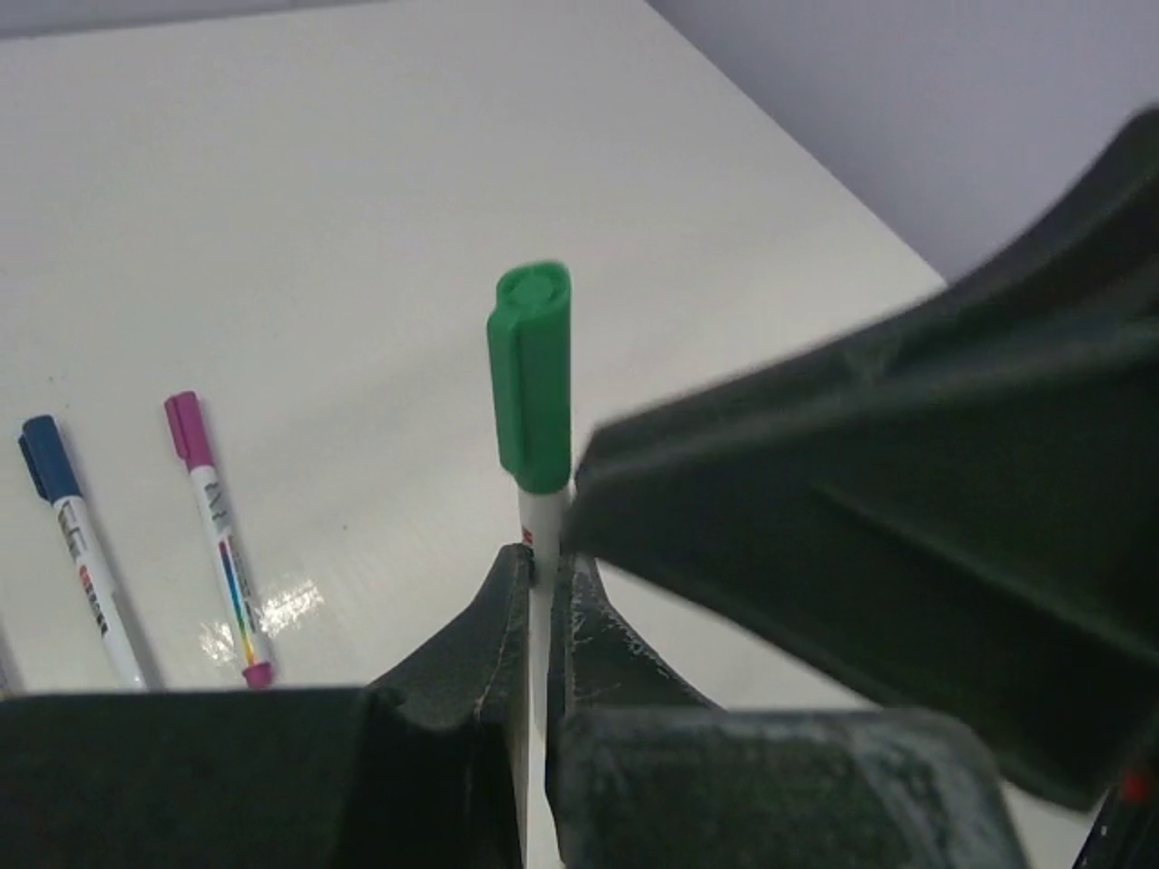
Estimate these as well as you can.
(1) With image x growing to the right, if the target is the green cap seen at <529, 324> and the gripper is at the blue pen seen at <42, 448>, is the error (target x minus gripper x) positive or negative?
Solution: positive
(2) After rotating this photo by 180 degrees, is the green cap seen at <529, 324> to the right or left of the blue pen seen at <42, 448>?
Solution: left
